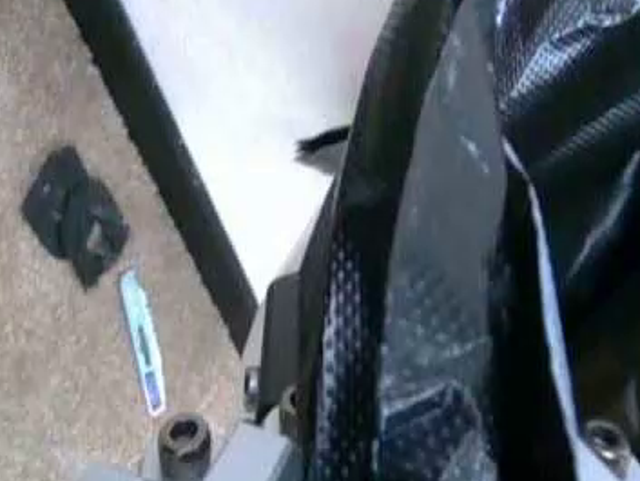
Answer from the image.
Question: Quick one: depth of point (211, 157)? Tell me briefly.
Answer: 49.0 cm or so.

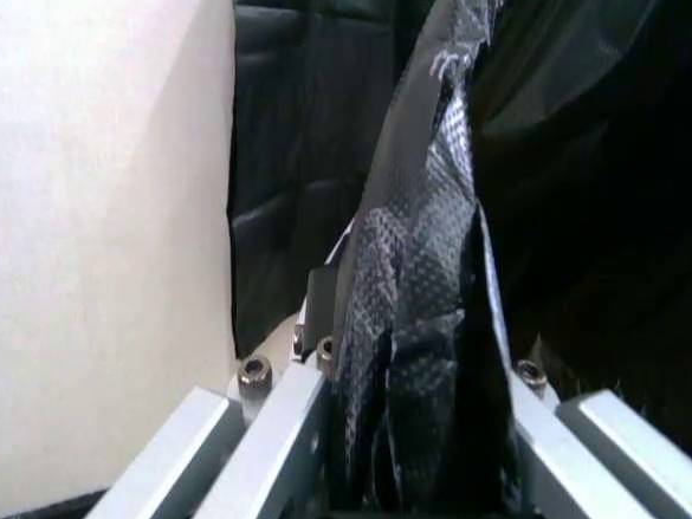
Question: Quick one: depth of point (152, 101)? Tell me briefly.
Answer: 32.8 cm or so.

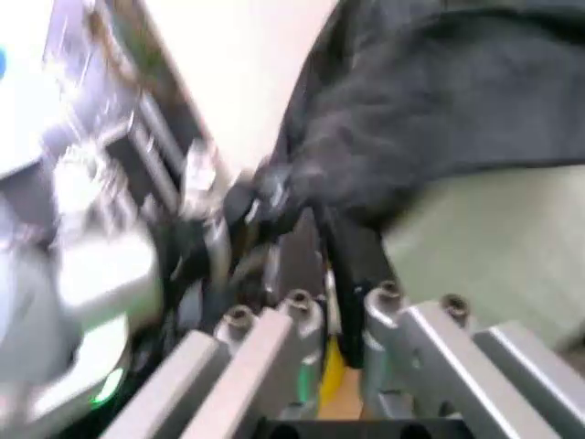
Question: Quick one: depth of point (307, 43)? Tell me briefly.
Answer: 50.0 cm or so.

